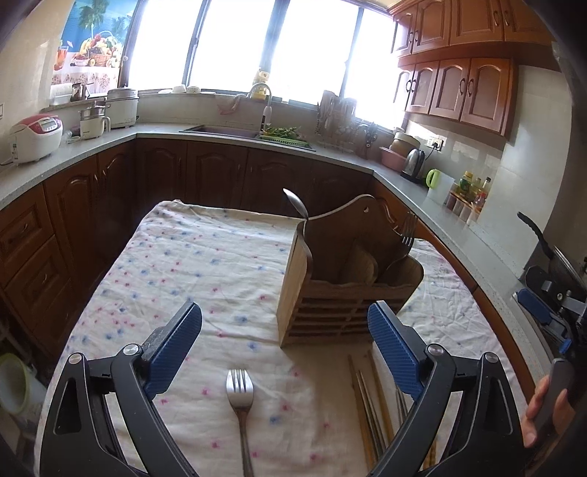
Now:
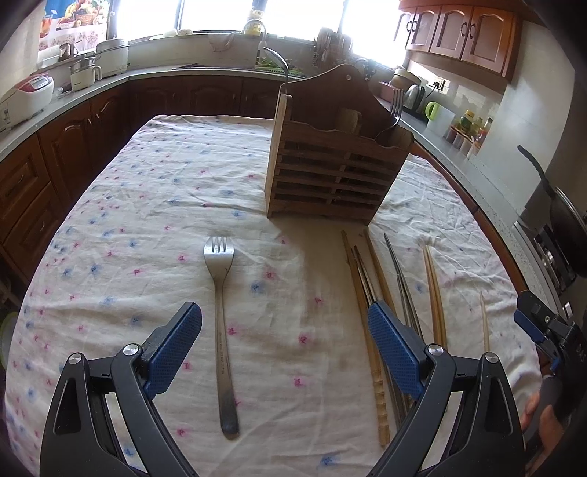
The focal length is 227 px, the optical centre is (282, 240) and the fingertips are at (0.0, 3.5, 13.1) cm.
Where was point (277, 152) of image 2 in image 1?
[294, 302]
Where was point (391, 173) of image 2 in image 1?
[399, 306]
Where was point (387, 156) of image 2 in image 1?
[397, 294]
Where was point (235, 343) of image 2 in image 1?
[258, 463]
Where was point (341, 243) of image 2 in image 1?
[347, 369]
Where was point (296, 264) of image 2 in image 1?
[308, 396]
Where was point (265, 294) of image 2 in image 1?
[281, 424]
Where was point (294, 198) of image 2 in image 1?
[306, 335]
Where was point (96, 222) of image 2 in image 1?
[113, 339]
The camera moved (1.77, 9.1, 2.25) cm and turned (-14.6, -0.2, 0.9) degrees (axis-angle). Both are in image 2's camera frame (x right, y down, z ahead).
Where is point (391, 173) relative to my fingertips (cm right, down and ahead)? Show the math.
In image 1: (399, 306)
Lens distortion: too large to triangulate
Depth ≈ 23.2 cm
Right of the camera ≈ 12.6 cm
Down from the camera ≈ -7.8 cm
From the fingertips = (right, down, depth) − fingertips = (12.6, -7.8, 23.2) − (0.0, 3.5, 13.1) = (12.6, -11.3, 10.1) cm
Would the fingertips close on that exact spot? no
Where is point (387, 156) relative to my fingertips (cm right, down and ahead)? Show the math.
In image 1: (397, 294)
Lens distortion: too large to triangulate
Depth ≈ 21.4 cm
Right of the camera ≈ 11.4 cm
Down from the camera ≈ -9.1 cm
From the fingertips = (right, down, depth) − fingertips = (11.4, -9.1, 21.4) − (0.0, 3.5, 13.1) = (11.4, -12.6, 8.3) cm
Would the fingertips close on that exact spot? no
